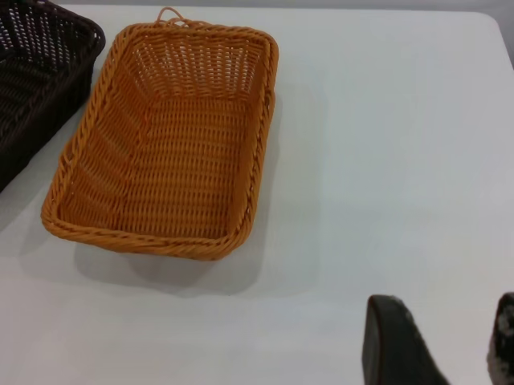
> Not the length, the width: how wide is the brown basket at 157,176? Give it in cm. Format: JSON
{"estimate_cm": 19.5}
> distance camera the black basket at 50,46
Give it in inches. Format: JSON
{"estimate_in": 25.2}
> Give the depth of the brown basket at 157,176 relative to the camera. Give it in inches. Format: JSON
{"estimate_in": 22.0}
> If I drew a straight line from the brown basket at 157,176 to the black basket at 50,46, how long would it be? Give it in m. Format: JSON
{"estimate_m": 0.246}
